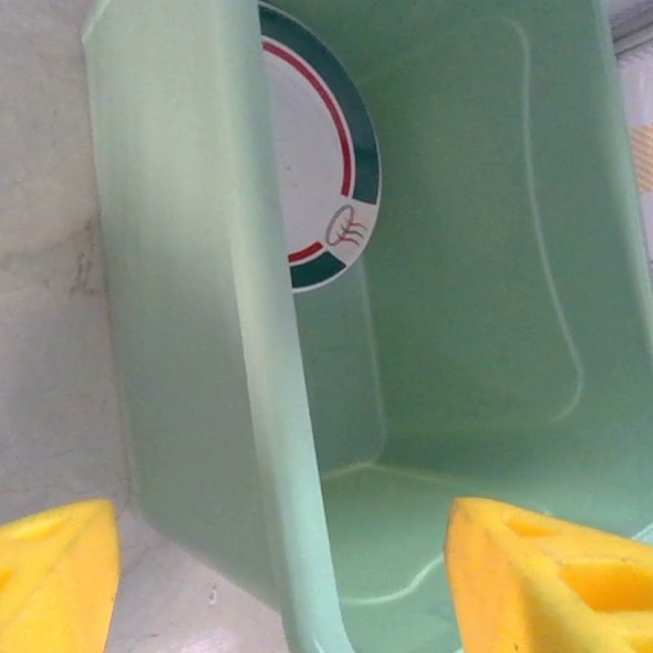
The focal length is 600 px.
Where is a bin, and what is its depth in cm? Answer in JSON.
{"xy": [308, 430], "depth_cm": 17.5}
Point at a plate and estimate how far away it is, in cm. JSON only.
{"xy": [328, 164], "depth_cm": 40.4}
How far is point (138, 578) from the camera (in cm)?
32.9
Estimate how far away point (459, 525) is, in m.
0.088
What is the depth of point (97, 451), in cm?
32.6
